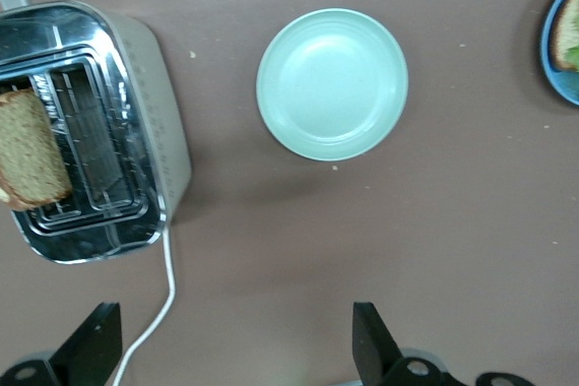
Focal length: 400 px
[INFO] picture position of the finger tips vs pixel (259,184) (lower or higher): lower
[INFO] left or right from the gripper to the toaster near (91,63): left
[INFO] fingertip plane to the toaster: 7.9 inches
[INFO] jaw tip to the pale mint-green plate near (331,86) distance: 16.6 inches
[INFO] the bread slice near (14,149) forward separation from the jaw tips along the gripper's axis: 7.3 inches
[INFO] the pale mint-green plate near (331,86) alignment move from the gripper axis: right: 4.0 inches; up: 5.2 inches
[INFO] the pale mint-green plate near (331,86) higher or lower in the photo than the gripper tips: higher
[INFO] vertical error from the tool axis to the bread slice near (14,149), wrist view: up: 2.2 inches
